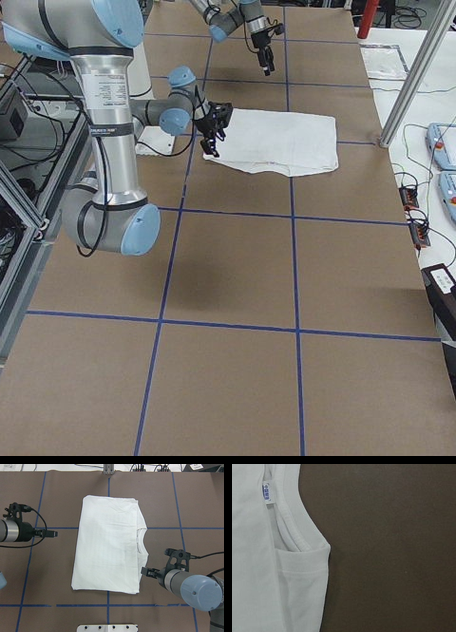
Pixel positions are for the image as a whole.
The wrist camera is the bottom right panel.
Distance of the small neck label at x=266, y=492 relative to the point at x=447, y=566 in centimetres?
About 20.3 cm.
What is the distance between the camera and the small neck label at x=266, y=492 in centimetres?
About 31.8 cm.
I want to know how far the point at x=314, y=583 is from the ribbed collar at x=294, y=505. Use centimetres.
About 8.9 cm.
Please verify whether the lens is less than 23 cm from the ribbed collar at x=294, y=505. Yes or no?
No.
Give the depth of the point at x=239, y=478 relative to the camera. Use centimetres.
About 32.5 cm.
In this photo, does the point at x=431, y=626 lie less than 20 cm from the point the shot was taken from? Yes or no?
No.
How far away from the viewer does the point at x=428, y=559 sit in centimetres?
About 28.5 cm.
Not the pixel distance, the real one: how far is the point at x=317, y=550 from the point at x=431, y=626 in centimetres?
About 12.4 cm.
